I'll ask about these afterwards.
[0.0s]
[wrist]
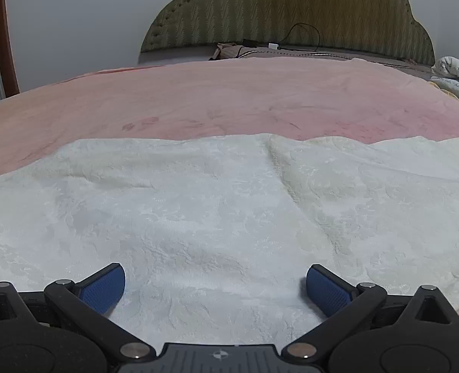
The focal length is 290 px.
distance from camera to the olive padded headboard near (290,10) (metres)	1.213
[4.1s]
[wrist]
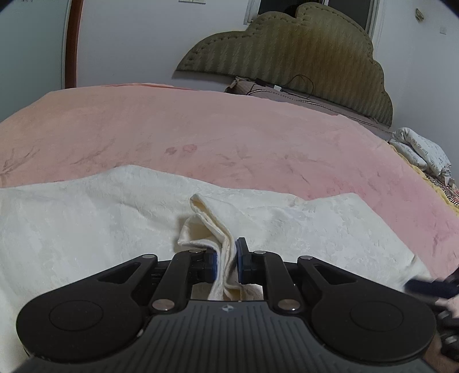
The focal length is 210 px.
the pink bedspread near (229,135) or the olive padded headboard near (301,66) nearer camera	pink bedspread
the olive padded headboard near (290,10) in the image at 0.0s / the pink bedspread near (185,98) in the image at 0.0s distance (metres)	1.207
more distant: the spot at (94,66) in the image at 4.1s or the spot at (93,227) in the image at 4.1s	spot at (94,66) in the image at 4.1s
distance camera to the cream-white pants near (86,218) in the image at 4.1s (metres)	0.145
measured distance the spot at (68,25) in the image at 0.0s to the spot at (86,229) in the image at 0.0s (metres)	1.355
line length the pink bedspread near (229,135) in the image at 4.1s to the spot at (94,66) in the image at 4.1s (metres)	1.218
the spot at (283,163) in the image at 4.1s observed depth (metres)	0.304
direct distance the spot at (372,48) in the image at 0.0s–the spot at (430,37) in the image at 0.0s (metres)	0.623
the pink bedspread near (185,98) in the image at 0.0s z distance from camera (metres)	0.366
